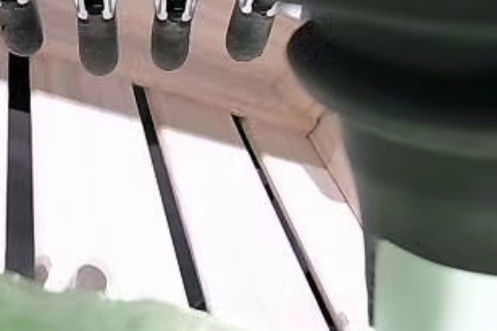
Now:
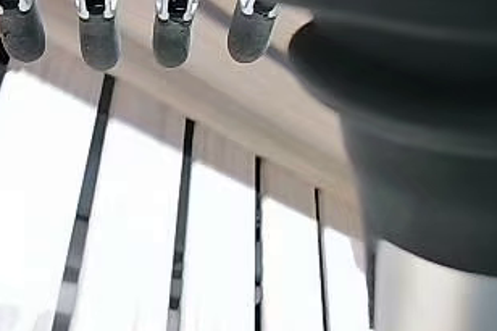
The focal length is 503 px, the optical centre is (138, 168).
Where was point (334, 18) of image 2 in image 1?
on the gripper
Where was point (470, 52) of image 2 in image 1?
on the gripper
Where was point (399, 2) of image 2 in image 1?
on the gripper
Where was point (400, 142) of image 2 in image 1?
on the gripper
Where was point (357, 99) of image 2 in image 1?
on the gripper
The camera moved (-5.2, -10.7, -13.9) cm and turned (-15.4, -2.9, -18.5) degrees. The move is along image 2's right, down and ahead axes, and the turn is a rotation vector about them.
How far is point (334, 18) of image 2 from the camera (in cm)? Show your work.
Same point in image 1: it moves with the camera, so can't triangulate
Estimated depth ≈ 6.1 cm
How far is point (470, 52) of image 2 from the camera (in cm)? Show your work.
Same point in image 1: it moves with the camera, so can't triangulate
Estimated depth ≈ 5.3 cm
